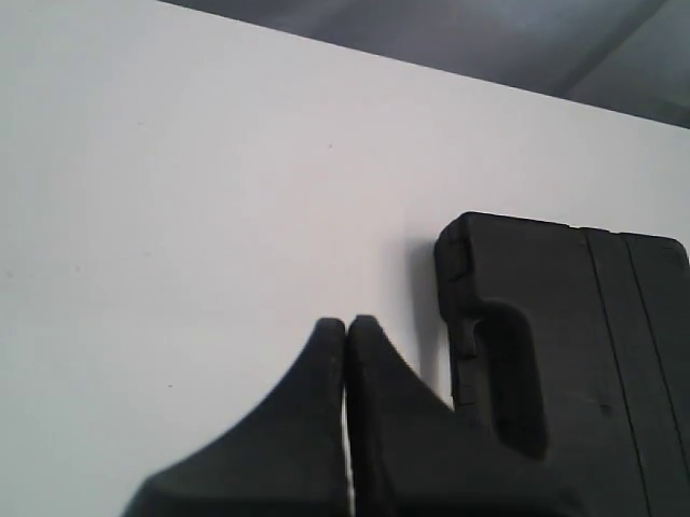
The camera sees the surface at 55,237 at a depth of 0.39 meters.
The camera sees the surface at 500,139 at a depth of 0.55 meters.
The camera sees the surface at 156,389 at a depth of 0.36 meters.
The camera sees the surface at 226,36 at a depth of 0.53 meters.
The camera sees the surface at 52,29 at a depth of 0.48 meters.
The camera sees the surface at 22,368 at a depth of 0.35 meters.
